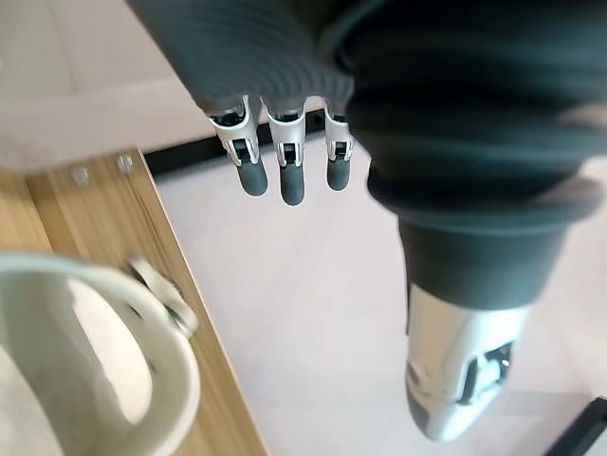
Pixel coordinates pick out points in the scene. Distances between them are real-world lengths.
Going straight from the spot at (x=499, y=291) to the spot at (x=14, y=281) covers 6.7 inches.
The real-world distance between the spot at (x=248, y=142) and the spot at (x=210, y=413) is approximately 6.1 inches.
Looking through the camera, the spot at (x=254, y=66) is about 2.5 inches away.
In this image, the depth of the spot at (x=499, y=291) is roughly 2.1 inches.
The camera is separated from the spot at (x=14, y=281) by 4.6 inches.
From the viewpoint of this photo, the spot at (x=494, y=219) is 2.1 inches away.
From the viewpoint of this photo, the spot at (x=104, y=345) is 5.3 inches away.
